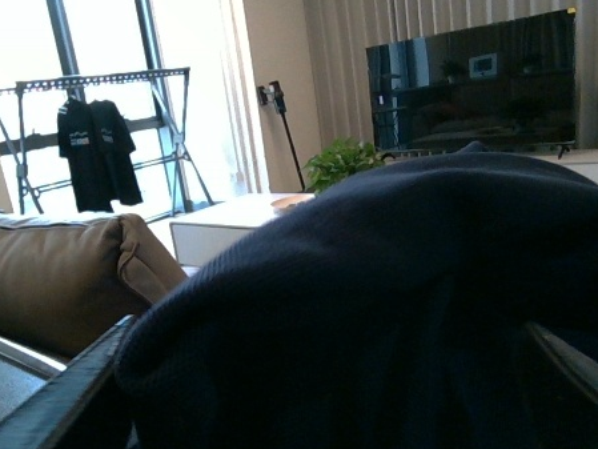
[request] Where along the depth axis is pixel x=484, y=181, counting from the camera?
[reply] 11 centimeters
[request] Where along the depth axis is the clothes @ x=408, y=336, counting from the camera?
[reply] 11 centimeters
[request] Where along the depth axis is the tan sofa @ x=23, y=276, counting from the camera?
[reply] 62 centimeters
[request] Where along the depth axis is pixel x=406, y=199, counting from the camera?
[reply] 10 centimeters
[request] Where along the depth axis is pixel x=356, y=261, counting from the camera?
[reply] 9 centimeters
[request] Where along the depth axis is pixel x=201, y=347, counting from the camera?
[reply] 8 centimeters
